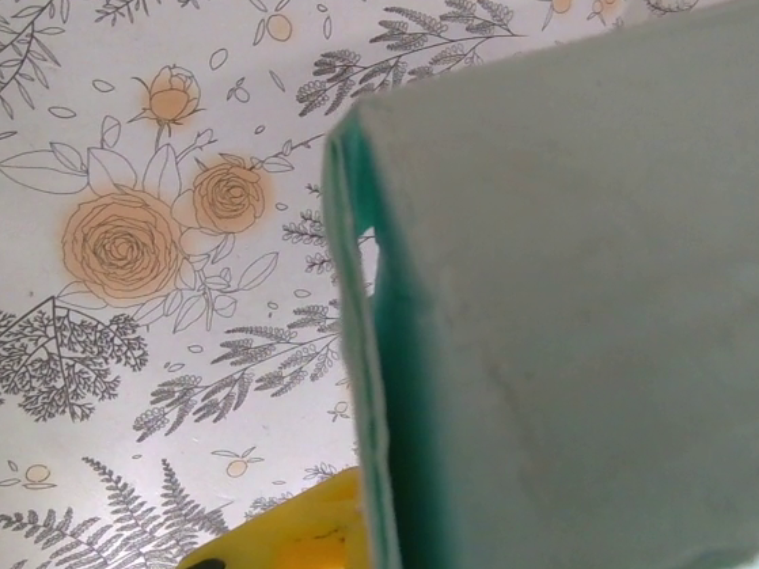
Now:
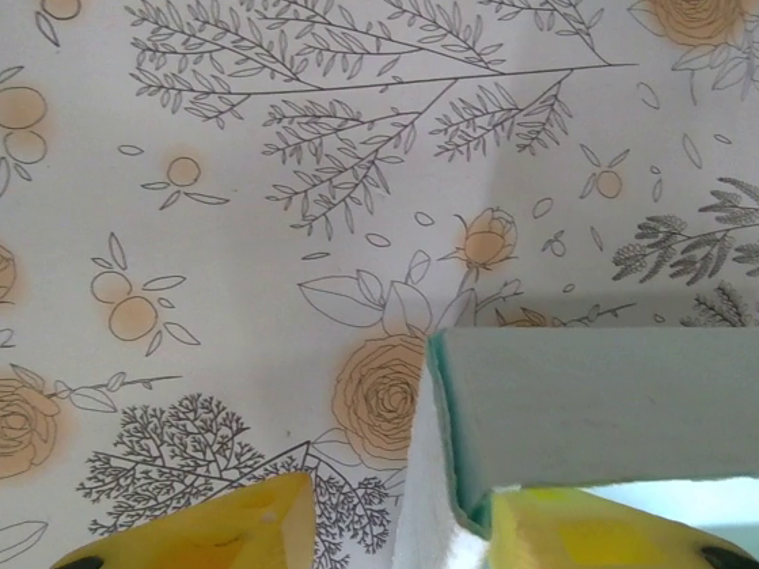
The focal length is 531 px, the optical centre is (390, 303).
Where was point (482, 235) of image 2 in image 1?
[165, 93]
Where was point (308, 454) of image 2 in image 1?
[56, 306]
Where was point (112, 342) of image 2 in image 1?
out of view
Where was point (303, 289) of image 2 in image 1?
[1, 169]
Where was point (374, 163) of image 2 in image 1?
[33, 36]
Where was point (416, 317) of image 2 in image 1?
[121, 176]
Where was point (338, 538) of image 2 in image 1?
[105, 365]
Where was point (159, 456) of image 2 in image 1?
out of view
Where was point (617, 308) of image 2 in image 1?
[308, 141]
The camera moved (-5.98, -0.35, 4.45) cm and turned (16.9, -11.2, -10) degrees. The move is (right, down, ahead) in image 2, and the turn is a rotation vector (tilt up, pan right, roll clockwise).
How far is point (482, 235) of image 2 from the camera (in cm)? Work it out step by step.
Same point in image 1: (165, 93)
Lens distortion: small
With the camera's turn undone = (165, 93) rotated by (-16.9, 11.2, 10) degrees = (313, 243)
Parallax in x = 313 - 482 = -169 px
Pixels from centre = 313 - 390 = -77 px
Depth = (focal length * move right - pixels from centre * move ahead) / parallax = (531 * (-5.98) - (-77) * 4.45) / (-169) = (-3175.38 - (-342.65)) / (-169) = -2832.73 / (-169) = 16.8 cm
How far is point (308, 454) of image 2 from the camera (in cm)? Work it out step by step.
Same point in image 1: (56, 306)
Lens distortion: small
With the camera's turn undone = (56, 306) rotated by (-16.9, 11.2, 10) degrees = (170, 412)
Parallax in x = 170 - 308 = -138 px
Pixels from centre = 170 - 390 = -220 px
Depth = (focal length * move right - pixels from centre * move ahead) / parallax = (531 * (-5.98) - (-220) * 4.45) / (-138) = (-3175.38 - (-979)) / (-138) = -2196.38 / (-138) = 15.9 cm
